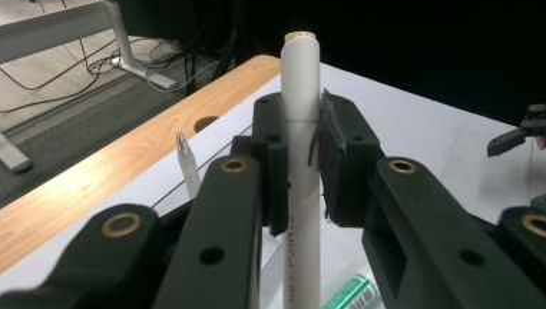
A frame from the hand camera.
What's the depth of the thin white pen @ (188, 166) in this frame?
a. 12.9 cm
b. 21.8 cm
b
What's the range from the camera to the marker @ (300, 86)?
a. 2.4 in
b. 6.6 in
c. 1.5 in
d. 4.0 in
d
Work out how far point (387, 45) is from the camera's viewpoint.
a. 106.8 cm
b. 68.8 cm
a
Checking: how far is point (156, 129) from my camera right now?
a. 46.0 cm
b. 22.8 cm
a
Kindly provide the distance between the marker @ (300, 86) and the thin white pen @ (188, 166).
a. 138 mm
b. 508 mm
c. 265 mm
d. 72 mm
a
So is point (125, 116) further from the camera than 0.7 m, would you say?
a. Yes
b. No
a
